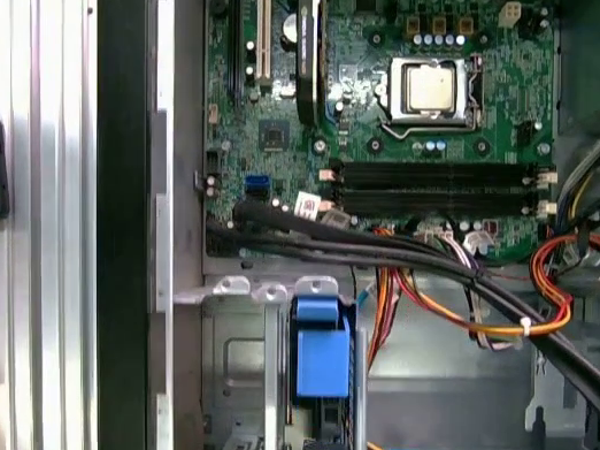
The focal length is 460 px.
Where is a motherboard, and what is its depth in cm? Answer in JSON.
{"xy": [359, 114], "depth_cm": 32.1}
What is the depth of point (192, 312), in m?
0.312
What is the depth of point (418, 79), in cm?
31.5
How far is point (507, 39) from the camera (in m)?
0.318
